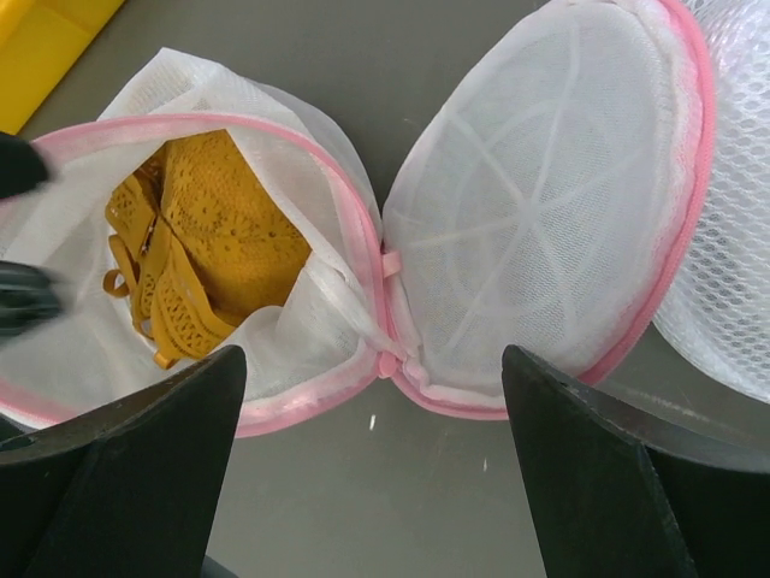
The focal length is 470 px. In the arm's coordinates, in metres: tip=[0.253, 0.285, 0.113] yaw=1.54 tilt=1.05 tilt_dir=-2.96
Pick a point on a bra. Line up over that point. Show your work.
Bra: at (205, 247)
Where the gripper would land: (416, 357)
Gap right in the picture ≈ -0.095 m
Gap up in the picture ≈ 0.050 m
Picture right, in the arm's axes = (cos(yaw), sin(yaw)) = (cos(1.54), sin(1.54)) = (0.031, 1.000)
Picture up, in the arm's axes = (-sin(yaw), cos(yaw)) = (-1.000, 0.031)
Move = gap right * picture right + gap up * picture up = -0.095 * (0.031, 1.000) + 0.050 * (-1.000, 0.031) = (-0.053, -0.093) m
Goal = tip + move = (0.253, 0.285) + (-0.053, -0.093) = (0.200, 0.192) m
Length of the move = sqrt((-0.053)^2 + (-0.093)^2) = 0.107 m
Lined up before the move (within 0.02 m)? 0.107 >= 0.02, so no
